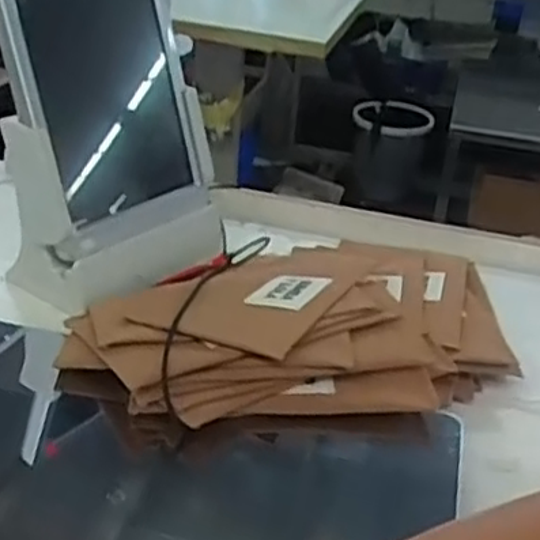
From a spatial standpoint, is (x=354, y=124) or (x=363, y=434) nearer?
(x=363, y=434)

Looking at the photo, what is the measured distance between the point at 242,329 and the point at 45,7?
0.837 ft

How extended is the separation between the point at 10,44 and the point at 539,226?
1797 mm

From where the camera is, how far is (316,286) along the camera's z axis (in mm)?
576

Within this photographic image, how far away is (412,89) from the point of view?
282.4 cm

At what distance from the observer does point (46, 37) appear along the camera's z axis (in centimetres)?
57.2

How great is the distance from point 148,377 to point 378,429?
138 millimetres

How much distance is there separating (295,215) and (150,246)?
0.170m

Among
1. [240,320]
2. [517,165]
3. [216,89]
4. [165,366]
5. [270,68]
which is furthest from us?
[270,68]

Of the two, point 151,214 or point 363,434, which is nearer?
point 363,434

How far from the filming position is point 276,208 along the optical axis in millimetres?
765

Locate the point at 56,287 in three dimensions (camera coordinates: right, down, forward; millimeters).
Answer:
(-153, 13, 607)

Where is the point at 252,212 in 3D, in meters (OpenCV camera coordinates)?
(-0.016, -0.051, 0.755)

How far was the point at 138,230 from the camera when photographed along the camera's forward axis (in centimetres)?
63.5

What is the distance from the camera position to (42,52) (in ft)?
1.879

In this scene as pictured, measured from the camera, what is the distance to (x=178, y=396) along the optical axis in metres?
0.477

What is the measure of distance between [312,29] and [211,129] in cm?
63.1

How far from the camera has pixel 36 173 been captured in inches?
22.65

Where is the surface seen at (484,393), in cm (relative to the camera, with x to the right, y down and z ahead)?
(14.2, 8.2, 56.0)

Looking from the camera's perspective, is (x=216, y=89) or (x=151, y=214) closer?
(x=151, y=214)

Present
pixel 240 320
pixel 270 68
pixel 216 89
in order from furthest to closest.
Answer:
pixel 270 68 → pixel 216 89 → pixel 240 320

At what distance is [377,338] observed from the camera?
530mm

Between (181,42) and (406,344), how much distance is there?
12.08 inches
